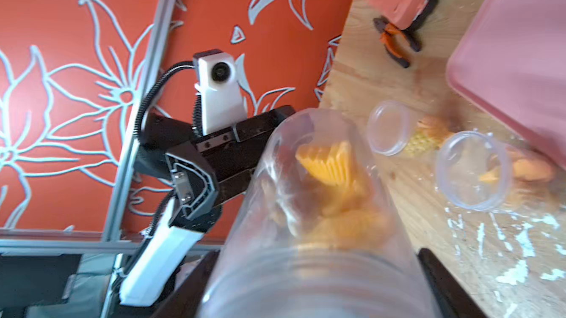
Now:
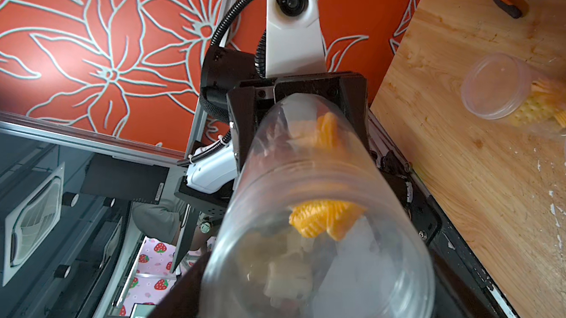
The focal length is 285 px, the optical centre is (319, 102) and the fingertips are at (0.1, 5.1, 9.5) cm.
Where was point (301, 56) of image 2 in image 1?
[231, 115]
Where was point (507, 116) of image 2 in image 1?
[402, 150]
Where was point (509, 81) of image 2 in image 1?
[397, 123]
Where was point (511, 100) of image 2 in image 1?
[400, 138]
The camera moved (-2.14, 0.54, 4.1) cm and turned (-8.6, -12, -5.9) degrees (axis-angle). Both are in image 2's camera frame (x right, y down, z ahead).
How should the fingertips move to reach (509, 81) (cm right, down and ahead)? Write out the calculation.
Same point in image 1: (397, 123)
Lens distortion: small
With the camera's turn undone = (397, 123) rotated by (8.6, 12, 5.9) degrees = (465, 92)
Shift in x = 465 − 509 = -44 px
Pixels from centre = 465 − 319 = 146 px
Depth = (focal length × move right − pixels from centre × move ahead) ÷ shift = (285 × (-2.14) − 146 × 4.1) ÷ (-44) = (-609.9 − 598.6) ÷ (-44) = -1208.5 ÷ (-44) = 27.5 cm
Right of the camera = (x − centre x) × depth ÷ focal length = (509 − 319) × 27.5 ÷ 285 = 18.3 cm
Down from the camera = (y − centre y) × depth ÷ focal length = (81 − 102) × 27.5 ÷ 285 = -2.0 cm
Offset = (right, down, depth) − fingertips = (18.3, -2.0, 27.5) − (0.1, 5.1, 9.5) = (18.2, -7.1, 18.0) cm
Between the fingers? no
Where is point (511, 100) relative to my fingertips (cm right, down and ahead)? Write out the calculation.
Same point in image 1: (400, 138)
Lens distortion: small
With the camera's turn undone = (400, 138) rotated by (8.6, 12, 5.9) degrees = (466, 108)
Shift in x = 466 − 511 = -45 px
Pixels from centre = 466 − 319 = 147 px
Depth = (focal length × move right − pixels from centre × move ahead) ÷ shift = (285 × (-2.14) − 147 × 4.1) ÷ (-45) = (-609.9 − 602.7) ÷ (-45) = -1212.6 ÷ (-45) = 26.9 cm
Right of the camera = (x − centre x) × depth ÷ focal length = (511 − 319) × 26.9 ÷ 285 = 18.1 cm
Down from the camera = (y − centre y) × depth ÷ focal length = (100 − 102) × 26.9 ÷ 285 = -0.2 cm
Offset = (right, down, depth) − fingertips = (18.1, -0.2, 26.9) − (0.1, 5.1, 9.5) = (18.0, -5.3, 17.4) cm
Between the fingers? no
